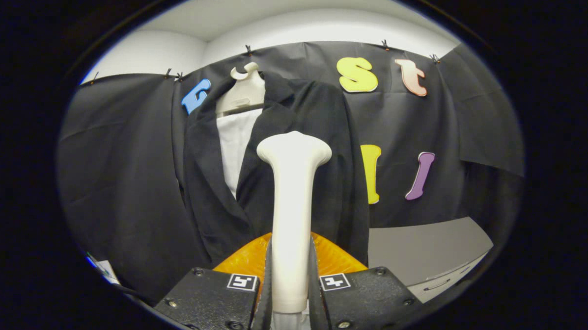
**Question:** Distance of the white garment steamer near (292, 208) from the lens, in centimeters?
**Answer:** 12.0 centimeters

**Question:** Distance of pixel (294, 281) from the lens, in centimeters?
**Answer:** 8.0 centimeters

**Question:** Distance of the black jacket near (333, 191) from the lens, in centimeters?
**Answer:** 23.4 centimeters

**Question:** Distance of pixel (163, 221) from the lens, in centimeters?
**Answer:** 63.6 centimeters

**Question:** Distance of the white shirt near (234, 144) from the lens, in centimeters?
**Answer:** 29.2 centimeters

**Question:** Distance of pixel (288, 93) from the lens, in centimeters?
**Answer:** 24.4 centimeters

